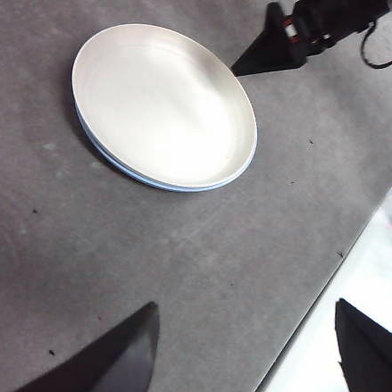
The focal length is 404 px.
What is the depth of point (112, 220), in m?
0.38
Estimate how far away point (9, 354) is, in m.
0.30
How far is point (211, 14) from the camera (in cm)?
57.4
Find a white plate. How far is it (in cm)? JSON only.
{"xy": [166, 102], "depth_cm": 46.6}
